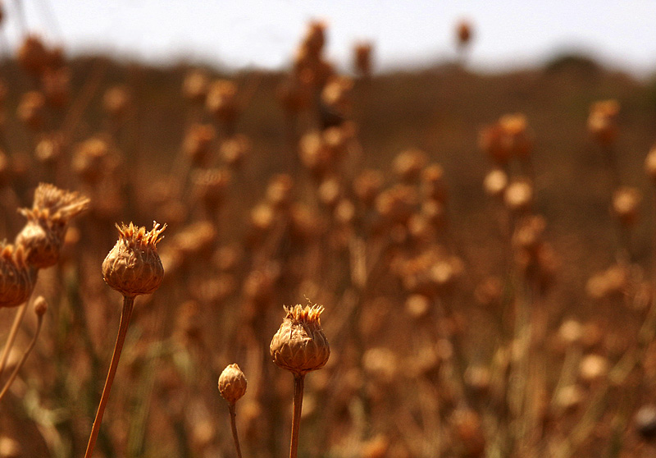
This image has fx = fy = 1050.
the surface at <289, 354>/the seed pod located at <48, 224> farther from lens = The seed pod located at <48, 224>
depth offset the surface at <30, 255> relative to the surface at <289, 362> = 0.046m
depth reading for the small round bud located at <134, 261> = 0.243m
spatial distance the small round bud located at <134, 261> to the seed pod located at <48, 224> = 0.063m
